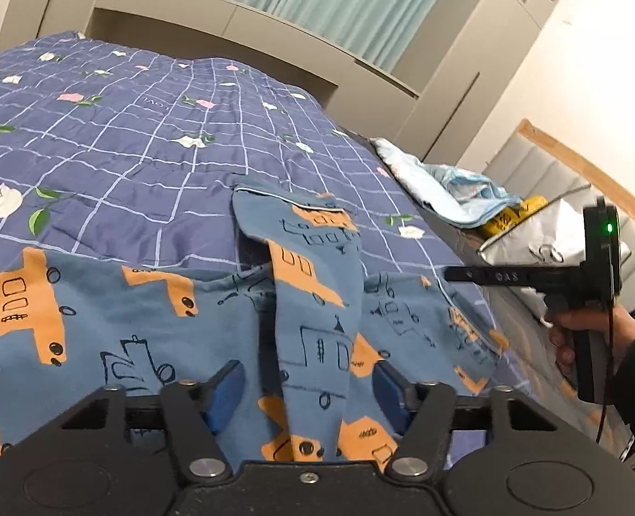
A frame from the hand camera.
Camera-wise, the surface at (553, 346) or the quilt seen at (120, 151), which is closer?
The quilt seen at (120, 151).
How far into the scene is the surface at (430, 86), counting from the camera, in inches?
70 inches.
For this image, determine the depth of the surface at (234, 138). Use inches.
19 inches.
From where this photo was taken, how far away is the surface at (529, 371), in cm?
45 centimeters.
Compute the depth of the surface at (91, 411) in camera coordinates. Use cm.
7 centimeters.
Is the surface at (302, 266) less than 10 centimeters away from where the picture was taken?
No.
